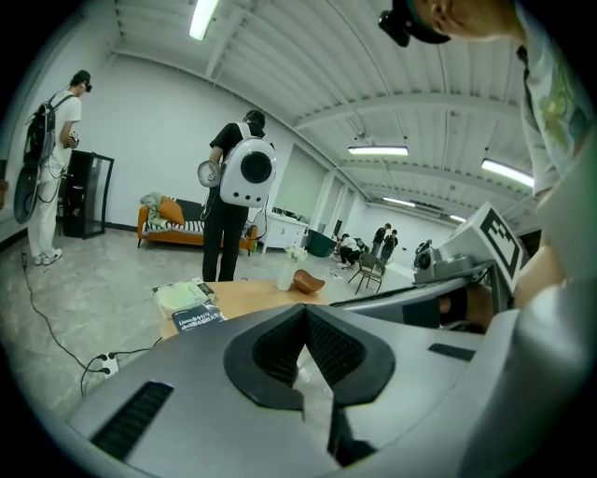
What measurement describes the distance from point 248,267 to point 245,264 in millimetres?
86

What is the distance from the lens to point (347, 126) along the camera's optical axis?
220.3cm

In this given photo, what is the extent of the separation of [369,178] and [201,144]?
4.66m

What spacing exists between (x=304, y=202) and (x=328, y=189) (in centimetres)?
92.2

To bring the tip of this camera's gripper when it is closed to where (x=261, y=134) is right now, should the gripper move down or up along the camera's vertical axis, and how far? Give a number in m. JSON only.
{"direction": "up", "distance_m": 0.841}

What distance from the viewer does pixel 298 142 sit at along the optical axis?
9.651 feet

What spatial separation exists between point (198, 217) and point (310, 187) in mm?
2847

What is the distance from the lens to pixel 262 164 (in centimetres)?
74.0

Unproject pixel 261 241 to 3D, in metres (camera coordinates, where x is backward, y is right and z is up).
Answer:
(-2.750, -0.793, -0.073)

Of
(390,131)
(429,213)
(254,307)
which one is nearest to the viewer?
(254,307)

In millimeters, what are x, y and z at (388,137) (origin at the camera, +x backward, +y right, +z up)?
(-2028, 1605, 1847)

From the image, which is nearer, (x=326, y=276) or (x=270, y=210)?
(x=326, y=276)

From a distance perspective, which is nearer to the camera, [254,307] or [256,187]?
[254,307]

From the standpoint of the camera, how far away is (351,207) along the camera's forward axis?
5.23 metres

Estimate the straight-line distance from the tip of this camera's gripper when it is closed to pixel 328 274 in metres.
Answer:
2.81

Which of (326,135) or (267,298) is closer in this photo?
(267,298)

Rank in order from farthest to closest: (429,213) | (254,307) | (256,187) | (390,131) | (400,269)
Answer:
(429,213)
(400,269)
(390,131)
(256,187)
(254,307)

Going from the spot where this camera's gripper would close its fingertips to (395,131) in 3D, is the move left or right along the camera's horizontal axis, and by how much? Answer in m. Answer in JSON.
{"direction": "right", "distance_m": 1.588}

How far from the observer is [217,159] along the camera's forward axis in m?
0.79

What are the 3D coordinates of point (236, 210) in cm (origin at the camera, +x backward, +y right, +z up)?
(-100.1, -49.1, 20.6)

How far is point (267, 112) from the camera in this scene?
218.9 cm

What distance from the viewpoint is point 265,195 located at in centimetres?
85.0

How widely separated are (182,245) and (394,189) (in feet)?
17.97

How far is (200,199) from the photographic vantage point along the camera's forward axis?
2.05 meters

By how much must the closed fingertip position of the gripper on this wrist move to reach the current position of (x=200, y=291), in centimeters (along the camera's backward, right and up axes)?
(-42.8, -46.9, -19.3)

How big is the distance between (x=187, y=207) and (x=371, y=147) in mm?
3316

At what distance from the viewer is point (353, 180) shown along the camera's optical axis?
4.48 meters
